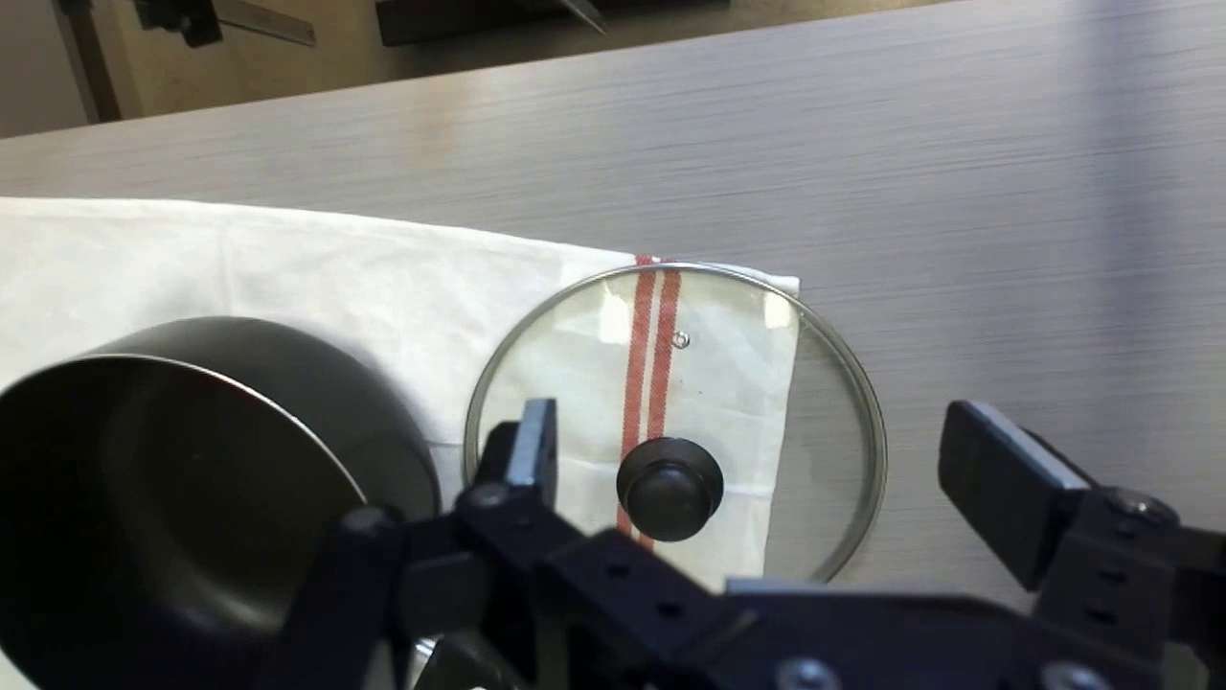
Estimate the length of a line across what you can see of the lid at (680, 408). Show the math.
Physical size ~ 23.7 cm
Opposite edges: (510, 334), (881, 496)
Size in the image = sqrt((881 - 510)**2 + (496 - 334)**2) = 405 px
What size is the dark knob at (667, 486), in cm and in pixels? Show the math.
Physical size ~ 5.5 cm
Opposite edges: (637, 527), (699, 446)
Size in the image = sqrt((699 - 637)**2 + (527 - 446)**2) = 102 px
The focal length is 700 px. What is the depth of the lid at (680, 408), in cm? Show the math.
Distance = focal length * physical size / size in the image = 700 * 23.7 / 405 = 41.0 cm
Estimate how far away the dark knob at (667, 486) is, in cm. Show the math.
Distance = focal length * physical size / size in the image = 700 * 5.5 / 102 = 37.7 cm
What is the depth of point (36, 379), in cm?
34.3
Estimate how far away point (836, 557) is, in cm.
42.8
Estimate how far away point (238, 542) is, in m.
0.48
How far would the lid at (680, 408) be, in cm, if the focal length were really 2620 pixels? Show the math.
Distance = focal length * physical size / size in the image = 2620 * 23.7 / 405 = 153.3 cm
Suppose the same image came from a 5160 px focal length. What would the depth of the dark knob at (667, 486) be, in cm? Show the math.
Distance = focal length * physical size / size in the image = 5160 * 5.5 / 102 = 278.2 cm
